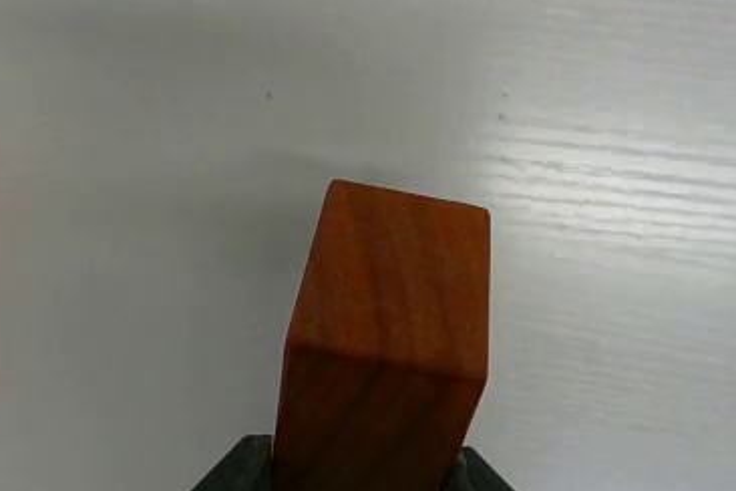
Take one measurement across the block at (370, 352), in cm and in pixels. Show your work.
True size ≈ 2.9 cm
Edge pixels: (289, 337), (486, 375)
Size in the image = sqrt((486 - 289)^2 + (375 - 337)^2) = 201 px
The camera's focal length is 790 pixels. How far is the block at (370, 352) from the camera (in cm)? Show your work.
Distance = focal length * true size / size in the image = 790 * 2.9 / 201 = 11.4 cm
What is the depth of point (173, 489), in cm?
22.8
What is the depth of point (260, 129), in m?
0.202
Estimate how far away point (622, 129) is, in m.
0.197
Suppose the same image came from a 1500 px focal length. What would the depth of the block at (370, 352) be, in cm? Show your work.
Distance = focal length * true size / size in the image = 1500 * 2.9 / 201 = 21.6 cm
